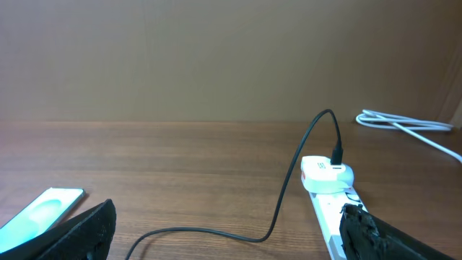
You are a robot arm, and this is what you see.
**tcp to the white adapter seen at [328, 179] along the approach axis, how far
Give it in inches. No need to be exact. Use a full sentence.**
The forward offset of the white adapter seen at [328, 179] from the gripper's fingertips along the tool axis is 8 inches.

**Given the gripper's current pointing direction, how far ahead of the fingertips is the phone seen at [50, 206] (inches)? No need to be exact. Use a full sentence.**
The approach-axis offset between the TCP and the phone seen at [50, 206] is 8 inches.

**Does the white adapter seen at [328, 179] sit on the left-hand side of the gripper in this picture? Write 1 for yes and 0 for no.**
0

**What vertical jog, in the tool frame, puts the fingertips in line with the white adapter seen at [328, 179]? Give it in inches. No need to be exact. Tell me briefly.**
It's 5 inches down in the gripper's frame.

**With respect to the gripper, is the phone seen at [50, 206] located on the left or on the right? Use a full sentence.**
With respect to the fingers, the phone seen at [50, 206] is located on the left.

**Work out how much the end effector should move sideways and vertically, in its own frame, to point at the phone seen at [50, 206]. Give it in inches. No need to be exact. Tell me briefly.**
Move the gripper 11 inches left and 7 inches down.

